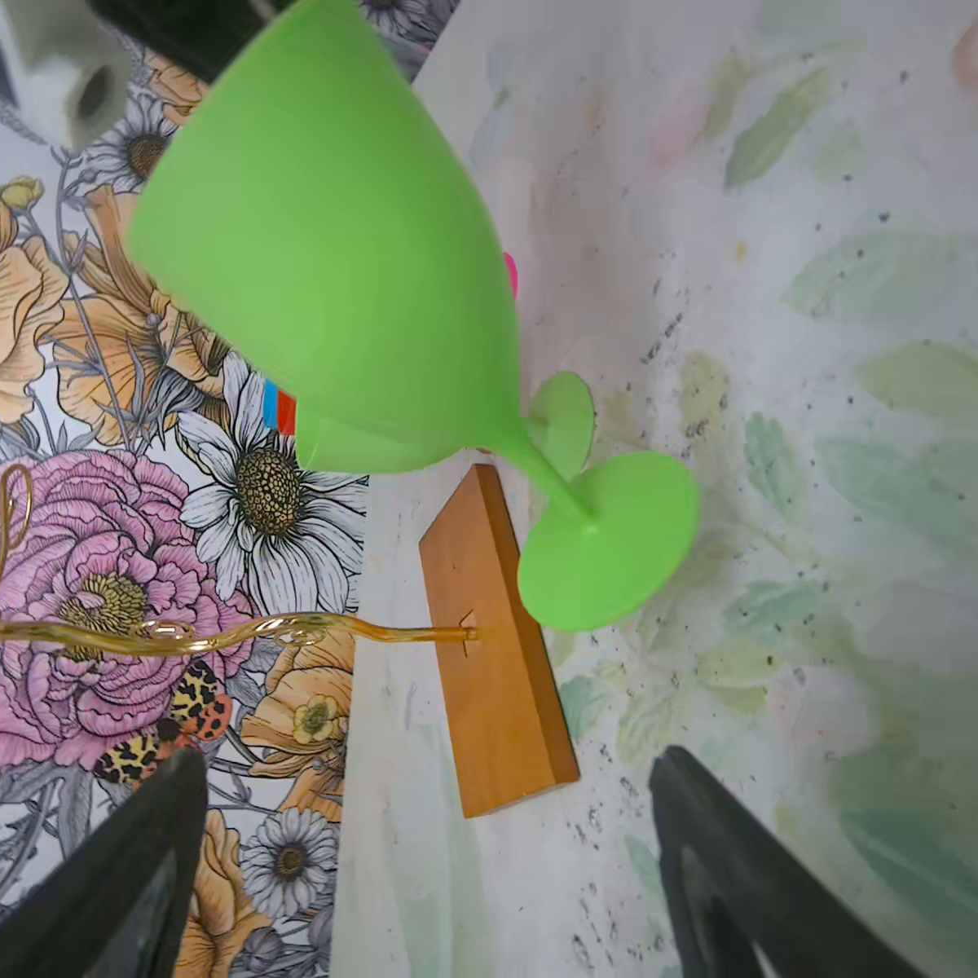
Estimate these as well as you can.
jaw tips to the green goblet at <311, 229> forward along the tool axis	70 mm
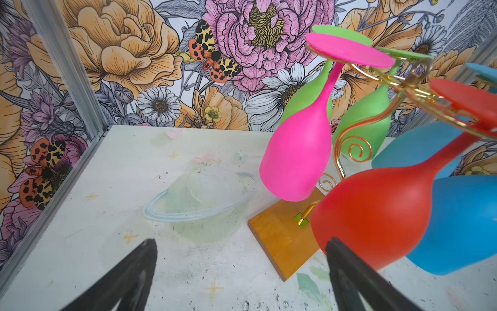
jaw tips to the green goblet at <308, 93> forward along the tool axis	213 mm
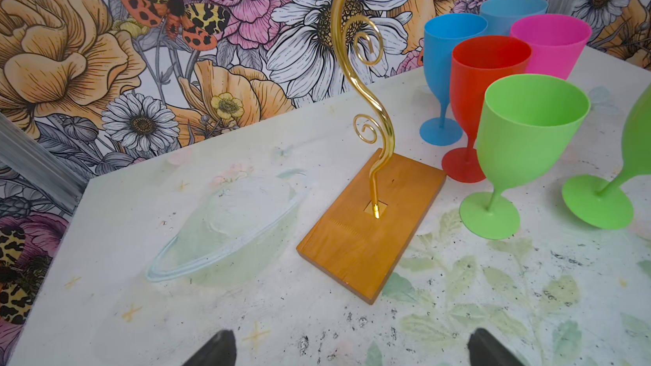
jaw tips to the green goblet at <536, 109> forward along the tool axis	220 mm
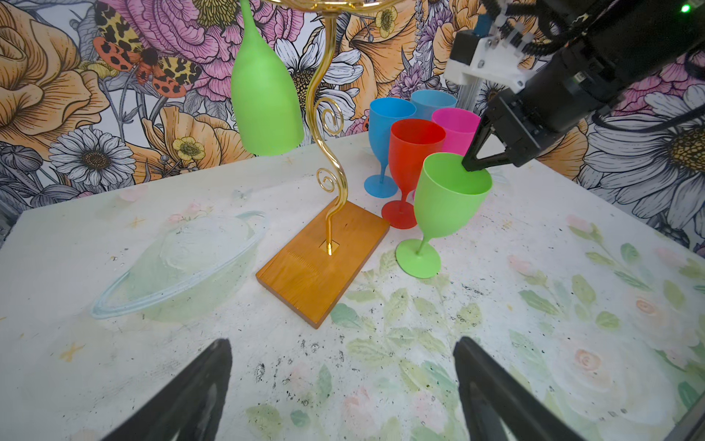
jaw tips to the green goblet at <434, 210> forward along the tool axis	214 mm
